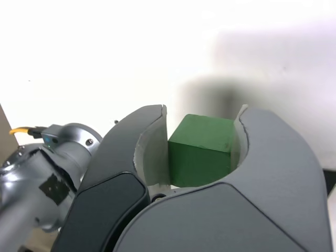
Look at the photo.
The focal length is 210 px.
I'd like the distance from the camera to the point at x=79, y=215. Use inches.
2.5 in

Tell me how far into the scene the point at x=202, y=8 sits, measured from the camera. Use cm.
22.0 cm

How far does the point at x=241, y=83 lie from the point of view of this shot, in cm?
25.0 cm

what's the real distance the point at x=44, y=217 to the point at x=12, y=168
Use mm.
75 mm

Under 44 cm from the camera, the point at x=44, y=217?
yes

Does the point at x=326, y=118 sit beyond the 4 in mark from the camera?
yes

